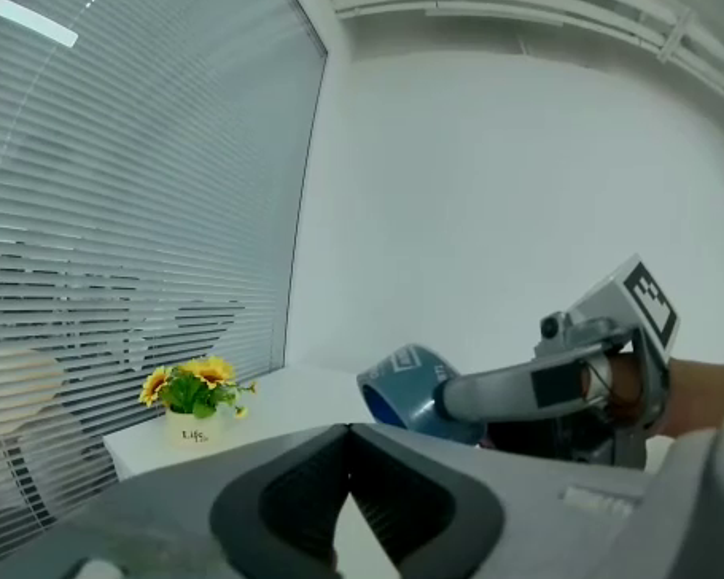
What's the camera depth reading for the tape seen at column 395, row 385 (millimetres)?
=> 140 millimetres
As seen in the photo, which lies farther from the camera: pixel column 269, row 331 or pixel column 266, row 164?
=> pixel column 269, row 331
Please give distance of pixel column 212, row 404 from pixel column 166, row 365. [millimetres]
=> 197 millimetres
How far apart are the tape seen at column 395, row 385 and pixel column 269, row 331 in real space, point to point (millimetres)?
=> 803 millimetres
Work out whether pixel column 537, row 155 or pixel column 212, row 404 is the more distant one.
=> pixel column 537, row 155
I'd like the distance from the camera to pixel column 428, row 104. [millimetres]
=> 908 millimetres
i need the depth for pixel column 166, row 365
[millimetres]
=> 454 millimetres
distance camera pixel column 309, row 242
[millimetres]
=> 954 millimetres
